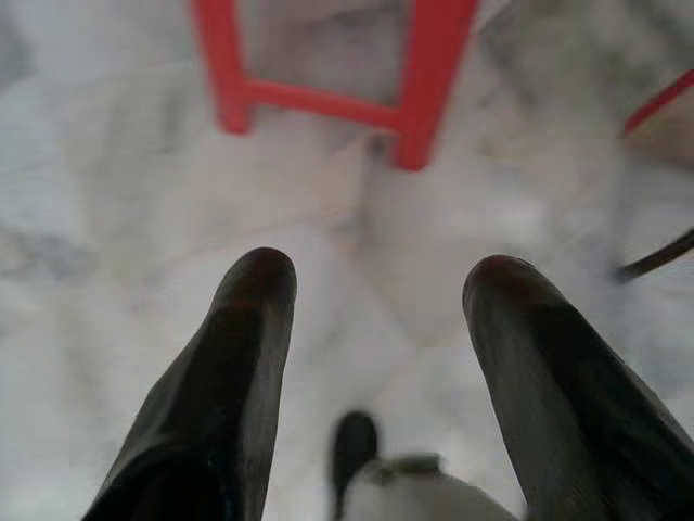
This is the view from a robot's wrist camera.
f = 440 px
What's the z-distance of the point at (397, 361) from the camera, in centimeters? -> 63 cm
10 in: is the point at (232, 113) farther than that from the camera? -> Yes
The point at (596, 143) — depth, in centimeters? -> 80 cm
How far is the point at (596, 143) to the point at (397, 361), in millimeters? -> 551 mm
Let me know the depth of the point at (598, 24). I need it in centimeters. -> 84 cm
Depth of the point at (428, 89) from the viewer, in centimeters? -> 48 cm
